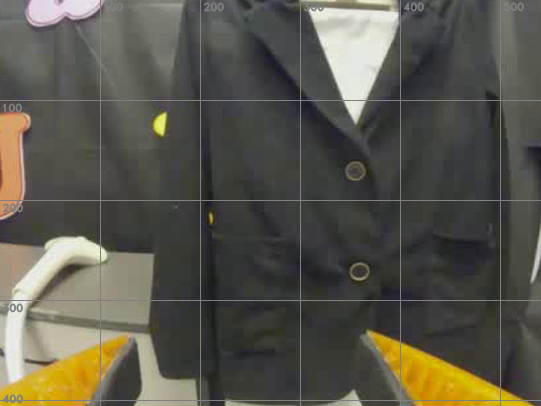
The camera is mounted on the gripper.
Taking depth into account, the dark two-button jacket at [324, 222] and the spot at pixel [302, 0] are 319 mm apart.
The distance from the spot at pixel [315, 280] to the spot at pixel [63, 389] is 391 mm.
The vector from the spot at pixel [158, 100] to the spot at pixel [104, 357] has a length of 842 mm.
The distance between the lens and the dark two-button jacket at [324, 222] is 473 mm.
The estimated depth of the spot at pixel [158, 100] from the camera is 885 mm.
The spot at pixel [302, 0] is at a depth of 482 mm.
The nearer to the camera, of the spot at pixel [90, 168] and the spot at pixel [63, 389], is the spot at pixel [63, 389].
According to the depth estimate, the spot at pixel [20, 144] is 861 mm from the camera.
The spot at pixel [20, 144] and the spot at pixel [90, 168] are 190 mm apart.
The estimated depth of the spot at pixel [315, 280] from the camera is 475 mm.
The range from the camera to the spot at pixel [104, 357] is 128 mm.
